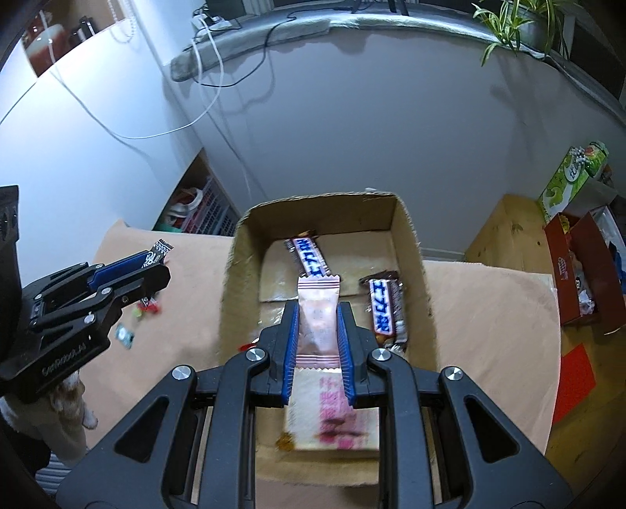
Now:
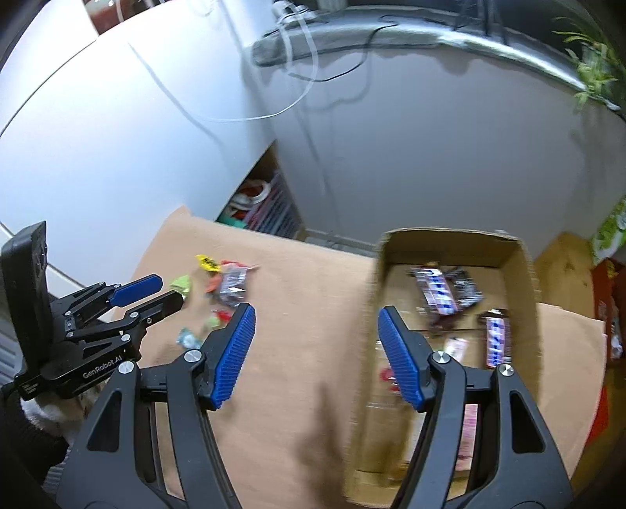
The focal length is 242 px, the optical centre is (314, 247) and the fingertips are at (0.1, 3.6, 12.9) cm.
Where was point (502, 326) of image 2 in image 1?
[386, 287]
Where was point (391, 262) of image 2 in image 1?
[269, 239]
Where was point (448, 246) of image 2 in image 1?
[318, 213]
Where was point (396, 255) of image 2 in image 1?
[272, 230]
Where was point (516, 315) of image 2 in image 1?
[406, 276]
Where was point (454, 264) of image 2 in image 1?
[338, 232]
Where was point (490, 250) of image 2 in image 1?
[369, 212]
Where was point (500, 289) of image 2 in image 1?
[389, 251]
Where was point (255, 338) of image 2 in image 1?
[167, 321]
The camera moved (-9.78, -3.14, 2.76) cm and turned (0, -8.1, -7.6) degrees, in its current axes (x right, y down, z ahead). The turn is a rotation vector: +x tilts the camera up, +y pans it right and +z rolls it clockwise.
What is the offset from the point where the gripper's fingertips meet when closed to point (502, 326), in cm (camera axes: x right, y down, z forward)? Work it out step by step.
Same point in image 1: (386, 287)
Lens distortion: too large to triangulate
Depth by eye: about 18.2 cm
Right of the camera: about 19.4 cm
Down from the camera: about 8.1 cm
Offset = (right, down, depth) - fingertips = (19.4, 8.1, 18.2) - (0.1, 3.6, 12.9) = (19.3, 4.5, 5.3) cm
Between the fingers? no
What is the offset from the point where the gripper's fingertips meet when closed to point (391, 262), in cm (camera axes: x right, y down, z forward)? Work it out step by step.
Same point in image 1: (269, 239)
Lens distortion: small
Without the rotation = (269, 239) rotated by (0, 8.1, 7.6) degrees = (305, 236)
Parallax in x = 305 - 391 = -86 px
Pixels from centre = 305 - 314 = -9 px
Depth = (focal length * move right - pixels from centre * move ahead) / parallax = (242 * (-9.78) - (-9) * 2.76) / (-86) = (-2366.76 - (-24.84)) / (-86) = -2341.92 / (-86) = 27.2 cm
Right of the camera: about 9.0 cm
Down from the camera: about 1.8 cm
Offset = (right, down, depth) - fingertips = (9.0, 1.8, 27.2) - (0.1, 3.6, 12.9) = (8.9, -1.8, 14.3) cm
Between the fingers? no
